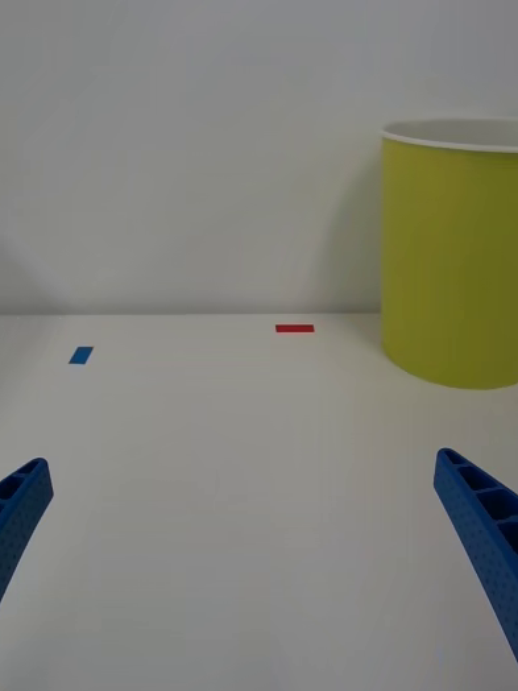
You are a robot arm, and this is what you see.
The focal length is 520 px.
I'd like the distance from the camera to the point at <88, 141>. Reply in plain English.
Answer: The point at <88, 141> is at a depth of 56.4 cm.
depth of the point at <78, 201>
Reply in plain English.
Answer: The distance between the lens and the point at <78, 201> is 59.5 cm.
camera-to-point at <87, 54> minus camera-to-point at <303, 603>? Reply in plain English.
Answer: The front-to-back separation from the point at <303, 603> back to the point at <87, 54> is 21.8 cm.
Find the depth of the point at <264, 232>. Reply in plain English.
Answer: The camera sees the point at <264, 232> at a depth of 61.8 cm.
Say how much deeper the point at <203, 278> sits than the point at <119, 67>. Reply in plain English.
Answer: The front-to-back separation from the point at <119, 67> back to the point at <203, 278> is 11.2 cm.
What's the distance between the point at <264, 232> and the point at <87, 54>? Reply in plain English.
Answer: Measured point to point, the point at <264, 232> and the point at <87, 54> are 26.9 cm apart.
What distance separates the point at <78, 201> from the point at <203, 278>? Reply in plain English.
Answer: The point at <78, 201> and the point at <203, 278> are 17.3 cm apart.
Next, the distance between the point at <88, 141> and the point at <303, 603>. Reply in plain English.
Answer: The Euclidean distance from the point at <88, 141> to the point at <303, 603> measures 50.6 cm.
